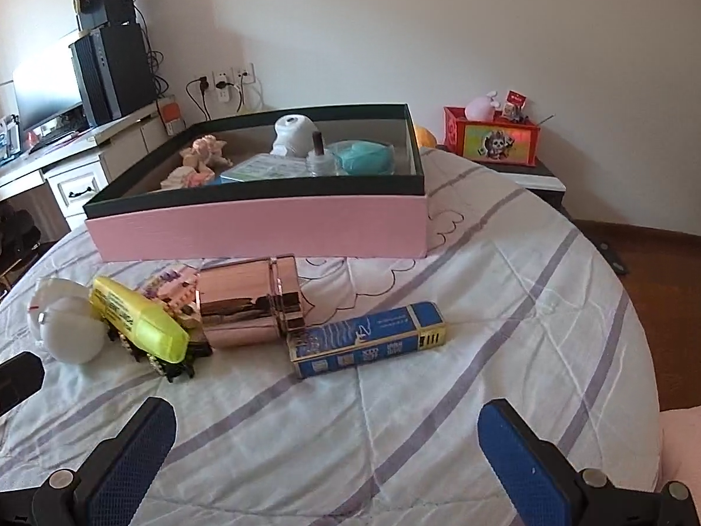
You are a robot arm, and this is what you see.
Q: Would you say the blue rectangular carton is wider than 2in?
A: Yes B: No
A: B
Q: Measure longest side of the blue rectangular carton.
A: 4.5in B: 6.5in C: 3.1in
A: C
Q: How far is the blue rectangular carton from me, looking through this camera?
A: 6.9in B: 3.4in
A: A
